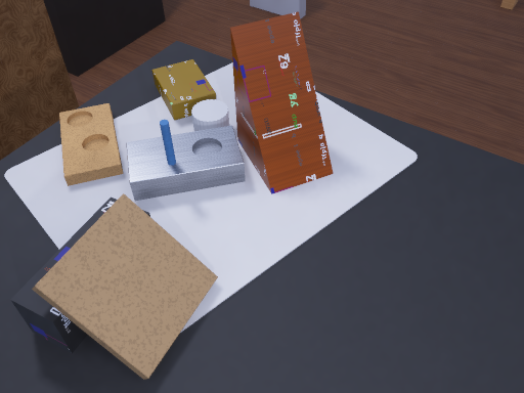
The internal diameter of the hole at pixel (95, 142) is 3.0 centimetres.
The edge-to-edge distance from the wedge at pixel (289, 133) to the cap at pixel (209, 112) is 1.8 centimetres.
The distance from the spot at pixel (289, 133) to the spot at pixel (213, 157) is 8.2 centimetres.
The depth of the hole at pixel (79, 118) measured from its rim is 0.6 centimetres.
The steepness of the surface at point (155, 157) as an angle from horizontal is 0 degrees.
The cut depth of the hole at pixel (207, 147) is 0.6 centimetres.
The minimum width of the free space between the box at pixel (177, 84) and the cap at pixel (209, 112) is 1.1 centimetres.
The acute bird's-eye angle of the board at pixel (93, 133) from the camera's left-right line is 72 degrees.
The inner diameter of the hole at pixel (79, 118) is 3.0 centimetres.
